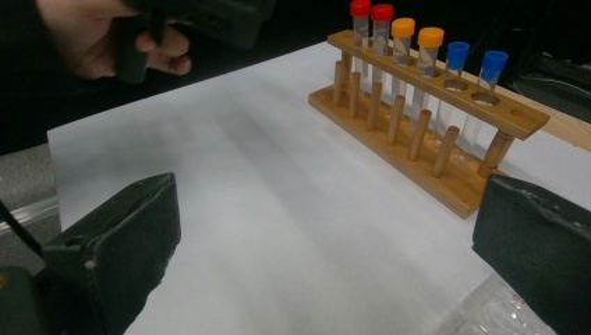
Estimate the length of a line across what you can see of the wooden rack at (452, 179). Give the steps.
True size ≈ 22.9 cm
Opposite edges: (331, 36), (499, 163)
Size in pixels = √((499 − 331)² + (163 − 36)²) = 211 px
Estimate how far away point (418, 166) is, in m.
0.305
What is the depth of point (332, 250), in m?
0.258
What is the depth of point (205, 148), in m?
0.359
